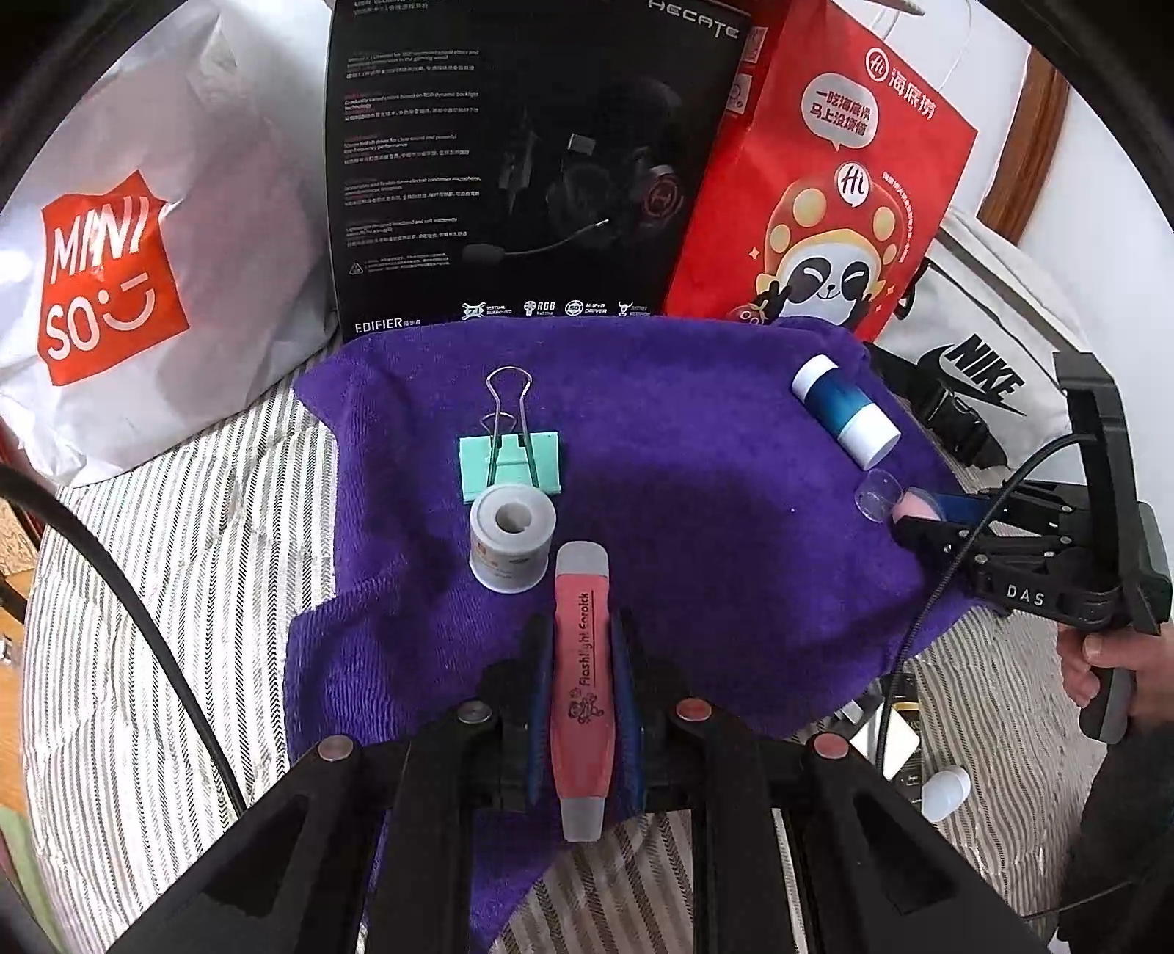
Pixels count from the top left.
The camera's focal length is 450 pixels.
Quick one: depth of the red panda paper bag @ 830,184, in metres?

The red panda paper bag @ 830,184 sits about 0.199 metres away.

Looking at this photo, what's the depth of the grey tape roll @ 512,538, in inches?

Looks like 5.7 inches.

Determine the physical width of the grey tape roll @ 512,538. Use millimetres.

Around 27 millimetres across.

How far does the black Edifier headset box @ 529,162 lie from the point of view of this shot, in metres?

Close to 0.176 metres.

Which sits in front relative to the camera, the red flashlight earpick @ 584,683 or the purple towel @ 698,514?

The red flashlight earpick.

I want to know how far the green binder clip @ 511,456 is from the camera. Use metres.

Around 0.180 metres.

